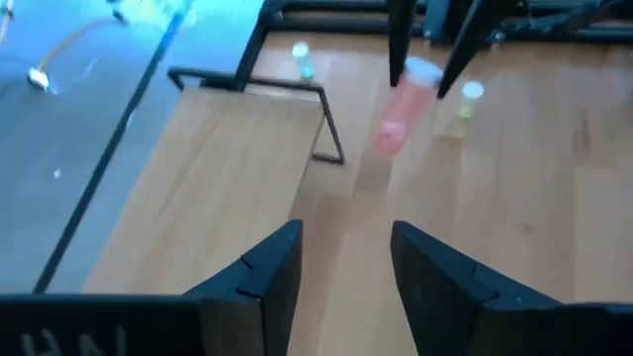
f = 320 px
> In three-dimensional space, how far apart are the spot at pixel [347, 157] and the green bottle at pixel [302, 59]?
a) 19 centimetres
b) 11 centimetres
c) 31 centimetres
a)
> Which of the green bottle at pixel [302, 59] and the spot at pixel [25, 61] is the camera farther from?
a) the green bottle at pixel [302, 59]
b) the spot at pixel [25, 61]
b)
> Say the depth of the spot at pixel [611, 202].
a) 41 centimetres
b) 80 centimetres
a)
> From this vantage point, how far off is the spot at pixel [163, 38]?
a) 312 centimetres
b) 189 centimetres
b)
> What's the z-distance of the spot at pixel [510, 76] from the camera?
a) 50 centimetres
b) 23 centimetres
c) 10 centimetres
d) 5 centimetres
a)
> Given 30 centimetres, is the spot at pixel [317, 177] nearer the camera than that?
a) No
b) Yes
a)
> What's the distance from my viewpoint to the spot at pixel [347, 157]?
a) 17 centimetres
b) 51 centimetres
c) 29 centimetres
b)
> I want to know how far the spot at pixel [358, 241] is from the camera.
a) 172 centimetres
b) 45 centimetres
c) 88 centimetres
b)
